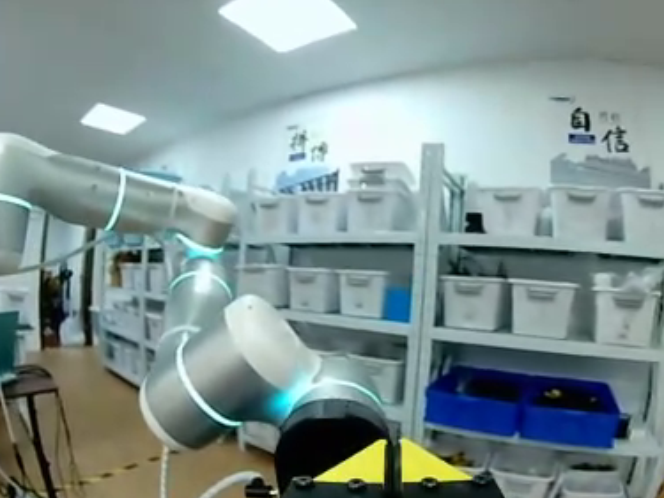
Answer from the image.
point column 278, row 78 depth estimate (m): 2.74
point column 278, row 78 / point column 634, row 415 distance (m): 3.29
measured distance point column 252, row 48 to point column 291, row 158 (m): 0.93
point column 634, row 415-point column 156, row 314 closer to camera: point column 634, row 415
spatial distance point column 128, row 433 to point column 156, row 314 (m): 1.07
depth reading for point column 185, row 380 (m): 0.31
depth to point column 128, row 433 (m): 2.17
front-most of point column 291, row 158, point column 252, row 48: point column 252, row 48
